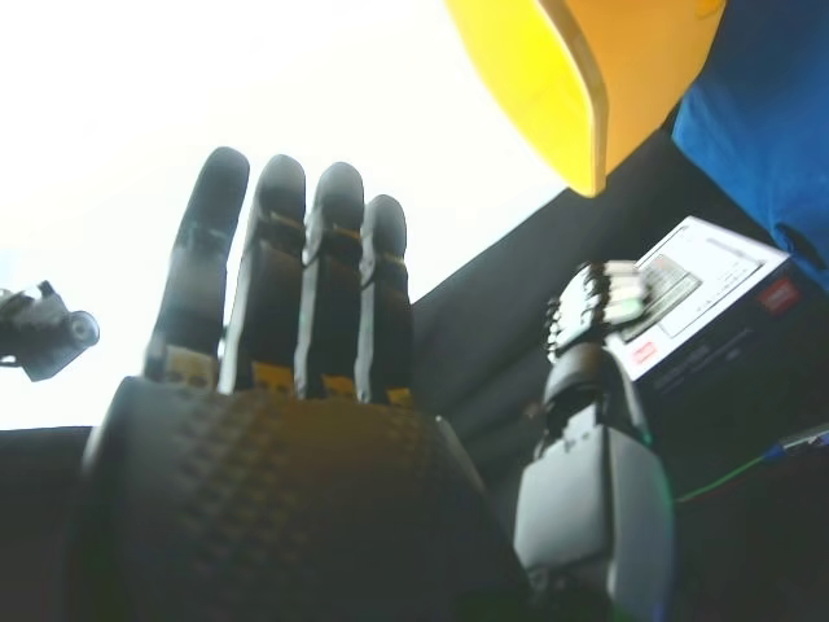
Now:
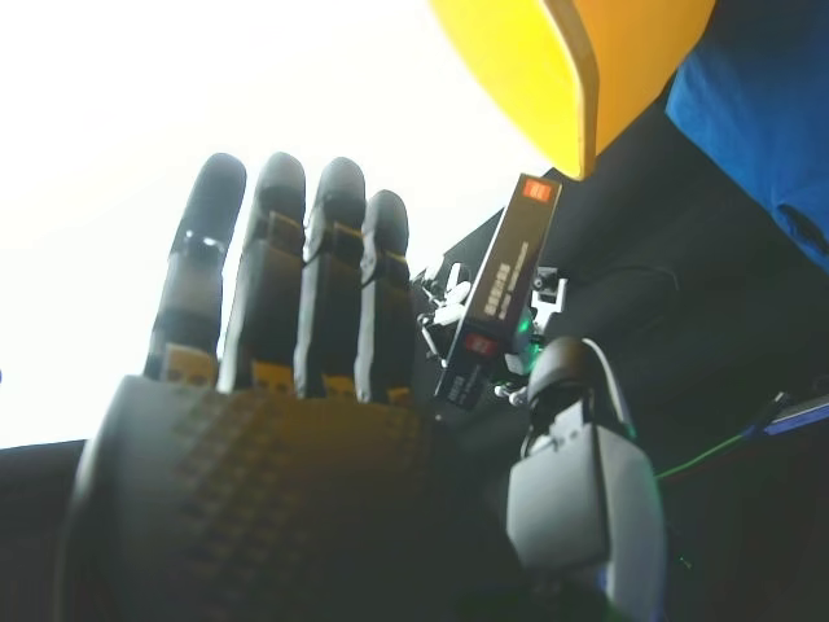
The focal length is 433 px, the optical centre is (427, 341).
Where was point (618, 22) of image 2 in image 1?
[626, 56]
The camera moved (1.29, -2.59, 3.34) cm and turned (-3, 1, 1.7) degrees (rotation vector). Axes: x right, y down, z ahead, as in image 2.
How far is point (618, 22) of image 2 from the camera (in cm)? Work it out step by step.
Match in image 1: (626, 56)
Lens distortion: too large to triangulate
Depth by eye: about 26.0 cm
